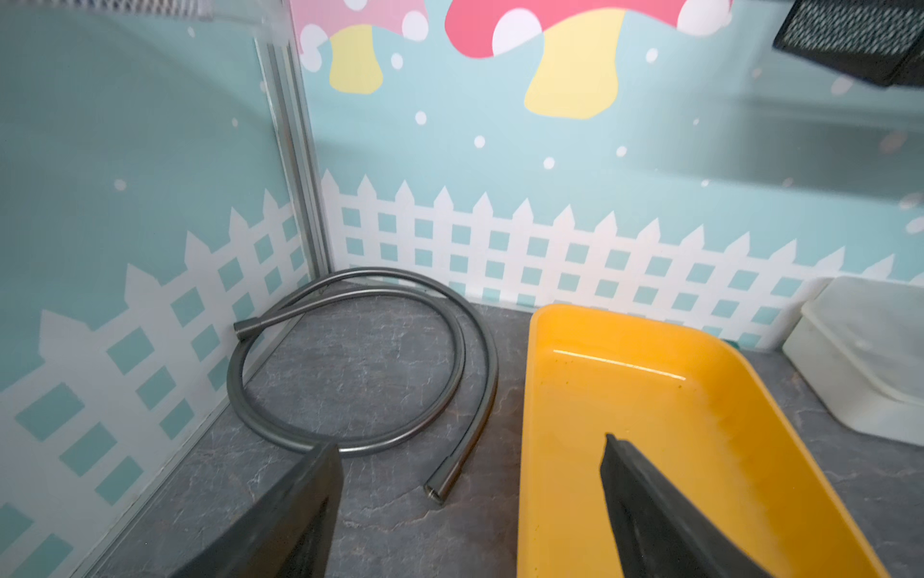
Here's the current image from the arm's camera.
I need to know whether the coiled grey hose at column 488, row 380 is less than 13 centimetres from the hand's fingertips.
No.
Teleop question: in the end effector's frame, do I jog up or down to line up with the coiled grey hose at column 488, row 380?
Down.
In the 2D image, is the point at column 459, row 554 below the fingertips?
Yes.
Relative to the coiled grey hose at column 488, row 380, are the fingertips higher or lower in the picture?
Lower.
